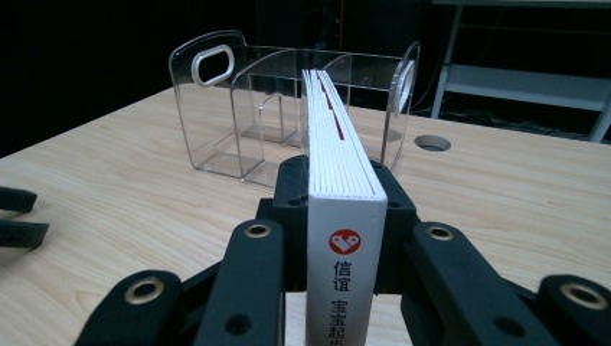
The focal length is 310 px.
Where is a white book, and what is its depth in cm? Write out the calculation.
Position in the image: (346, 195)
Opposite edges: (309, 208), (386, 207)
Size in the image = √((386 − 309)² + (208 − 207)²) = 77 px
Actual size ≈ 1.7 cm
Distance = focal length × actual size ÷ size in the image = 310 × 1.7 ÷ 77 = 6.8 cm
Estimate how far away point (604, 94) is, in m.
1.423
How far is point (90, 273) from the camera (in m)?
0.274
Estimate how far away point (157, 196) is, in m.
0.362
